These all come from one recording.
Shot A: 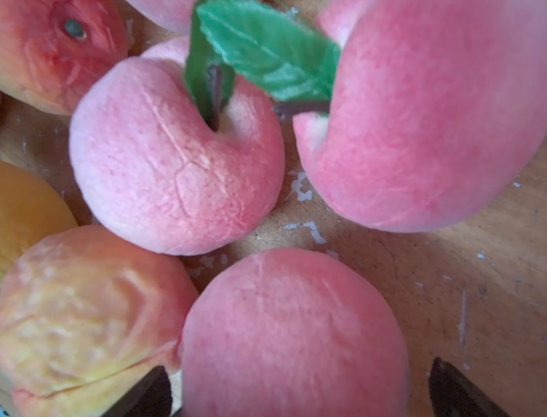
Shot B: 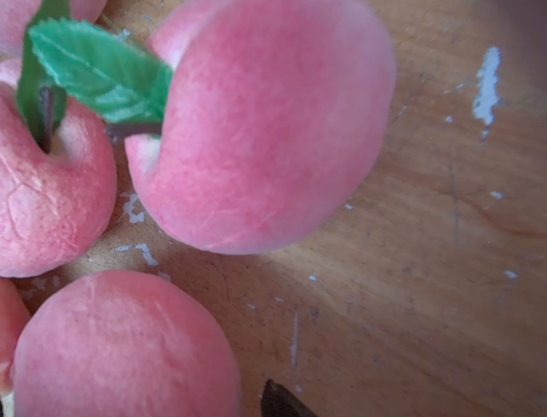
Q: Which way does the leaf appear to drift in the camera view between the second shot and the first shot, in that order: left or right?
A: Right.
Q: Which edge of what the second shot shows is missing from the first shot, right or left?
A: Right.
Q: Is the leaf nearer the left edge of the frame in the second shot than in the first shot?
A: Yes.
